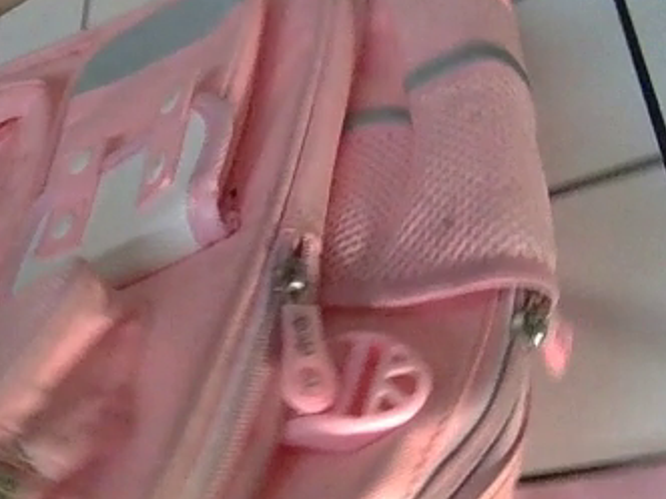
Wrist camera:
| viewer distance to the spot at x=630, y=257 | 269 mm. |
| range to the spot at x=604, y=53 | 310 mm. |
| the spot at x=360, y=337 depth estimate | 214 mm. |
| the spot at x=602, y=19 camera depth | 317 mm. |
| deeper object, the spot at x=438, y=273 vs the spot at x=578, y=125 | The spot at x=578, y=125. |
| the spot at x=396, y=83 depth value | 273 mm. |
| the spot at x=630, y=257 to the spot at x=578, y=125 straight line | 58 mm. |
